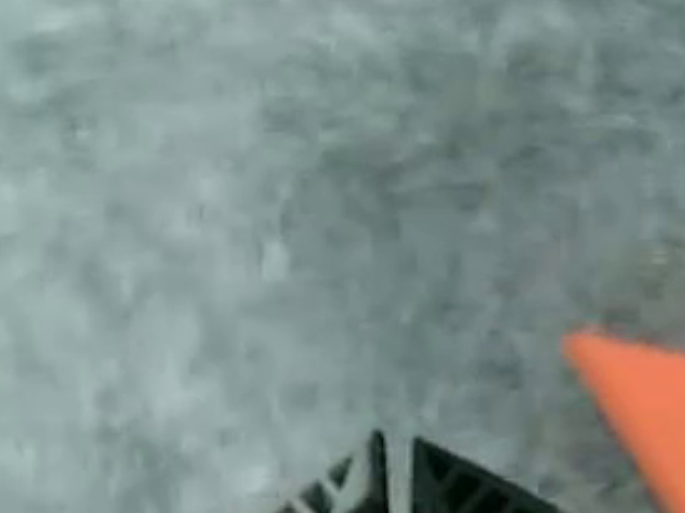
Check: pixel (666, 16) nearer than 10 inches to camera?
A: Yes
B: No
A
I'd like the distance from the camera to pixel (469, 317).
A: 5.4 inches
B: 8.7 inches
A
What distance separates pixel (46, 377) from the camera?
A: 5.8 inches
B: 12.3 inches
C: 55.7 inches
D: 26.2 inches
A
need distance pixel (227, 414) to pixel (566, 180)
A: 20.8 inches
B: 2.0 inches
C: 9.6 inches
D: 4.4 inches
B
Distance of pixel (514, 292) from the lens?
A: 2.5 inches
B: 5.4 inches
B
Find the distance between pixel (227, 414) and the camera.
A: 8.3 inches
B: 5.6 inches
B
depth of pixel (566, 180)
A: 1.8 inches
B: 2.6 inches
C: 5.3 inches
D: 3.7 inches
C
